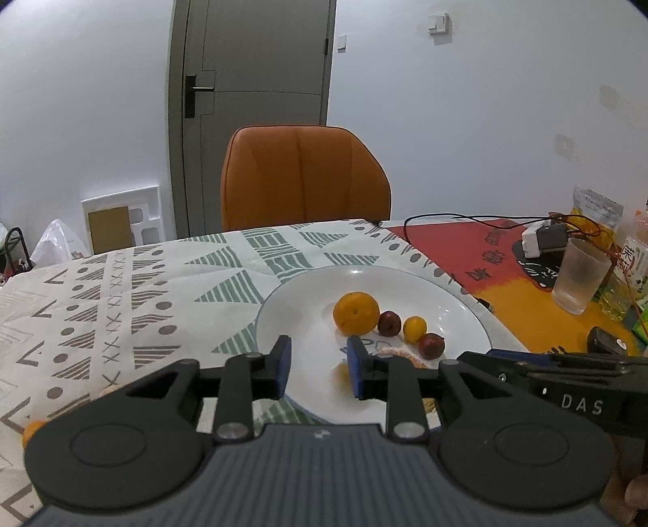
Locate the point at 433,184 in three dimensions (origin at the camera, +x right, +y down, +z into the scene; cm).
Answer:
(41.9, -32.6, 104.9)

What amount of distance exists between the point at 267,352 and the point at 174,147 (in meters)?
1.517

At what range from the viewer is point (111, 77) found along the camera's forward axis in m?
0.997

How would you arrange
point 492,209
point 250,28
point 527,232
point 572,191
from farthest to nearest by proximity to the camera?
point 250,28 > point 492,209 > point 572,191 > point 527,232

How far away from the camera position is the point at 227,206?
0.613 metres

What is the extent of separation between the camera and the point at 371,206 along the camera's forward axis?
2.703 feet

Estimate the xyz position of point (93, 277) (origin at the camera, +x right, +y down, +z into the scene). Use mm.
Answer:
(-320, 8, 335)

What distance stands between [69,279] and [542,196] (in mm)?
1060

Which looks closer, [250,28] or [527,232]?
[527,232]

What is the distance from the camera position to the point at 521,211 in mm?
735

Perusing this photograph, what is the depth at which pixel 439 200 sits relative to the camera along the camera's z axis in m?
1.038

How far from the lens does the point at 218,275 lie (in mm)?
362

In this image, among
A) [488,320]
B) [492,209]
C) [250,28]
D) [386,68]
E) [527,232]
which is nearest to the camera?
[488,320]

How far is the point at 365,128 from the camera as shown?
4.412ft

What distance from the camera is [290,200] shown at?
76.2 centimetres

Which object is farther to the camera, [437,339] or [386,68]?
[386,68]

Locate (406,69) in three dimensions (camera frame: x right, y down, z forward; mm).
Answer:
(343, -823, 993)

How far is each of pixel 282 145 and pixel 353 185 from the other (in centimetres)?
22.9

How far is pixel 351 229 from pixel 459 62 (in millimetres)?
798

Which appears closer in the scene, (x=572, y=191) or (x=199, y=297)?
(x=199, y=297)

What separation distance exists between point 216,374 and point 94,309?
0.982 feet

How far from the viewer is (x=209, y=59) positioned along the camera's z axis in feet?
3.903

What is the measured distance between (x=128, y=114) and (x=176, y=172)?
430 mm
